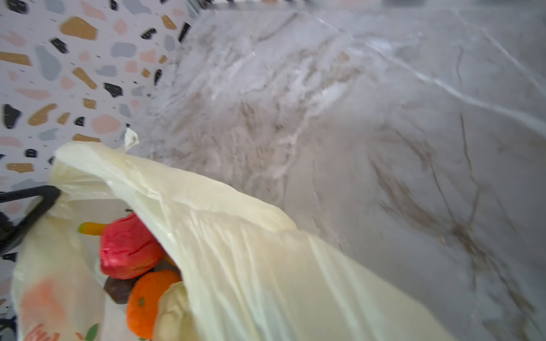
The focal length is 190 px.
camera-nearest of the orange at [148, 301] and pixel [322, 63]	The orange at [148, 301]
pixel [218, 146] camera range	31.8 cm
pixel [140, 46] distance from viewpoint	51.3 cm
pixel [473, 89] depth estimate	17.3 cm
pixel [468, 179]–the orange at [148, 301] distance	32.3 cm
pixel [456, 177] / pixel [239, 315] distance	20.7 cm
